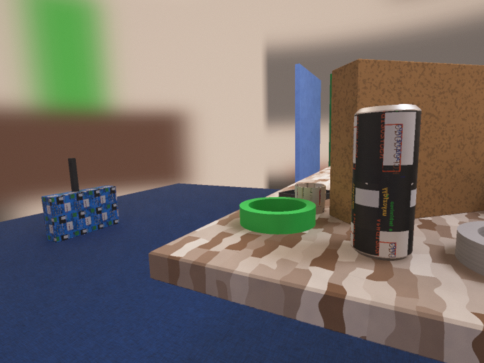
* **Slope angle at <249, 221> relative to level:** 90 degrees
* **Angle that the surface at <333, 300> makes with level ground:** 90 degrees
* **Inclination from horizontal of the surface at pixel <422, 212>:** 90 degrees
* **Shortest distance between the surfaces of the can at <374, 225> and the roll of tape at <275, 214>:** 5.9 cm
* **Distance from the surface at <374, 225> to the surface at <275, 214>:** 10.8 cm
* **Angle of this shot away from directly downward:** 82 degrees
